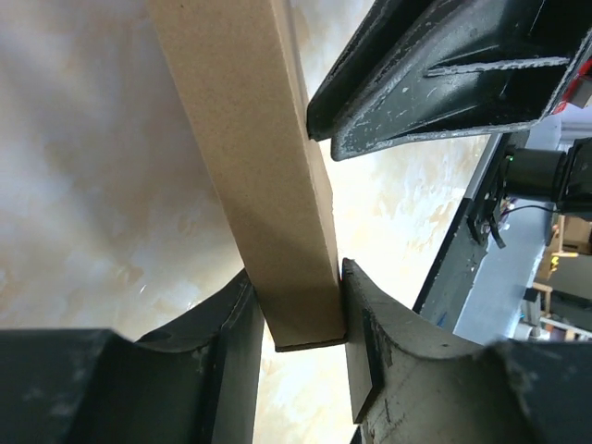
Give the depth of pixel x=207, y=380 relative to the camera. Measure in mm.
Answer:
62 mm.
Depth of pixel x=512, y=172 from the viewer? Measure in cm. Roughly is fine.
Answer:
43 cm.
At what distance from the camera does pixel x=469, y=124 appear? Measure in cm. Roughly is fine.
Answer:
12 cm.
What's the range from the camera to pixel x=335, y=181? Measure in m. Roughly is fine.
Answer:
0.22 m.
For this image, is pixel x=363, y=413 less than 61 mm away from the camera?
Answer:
Nope.
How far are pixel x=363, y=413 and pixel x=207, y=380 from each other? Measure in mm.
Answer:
50 mm.
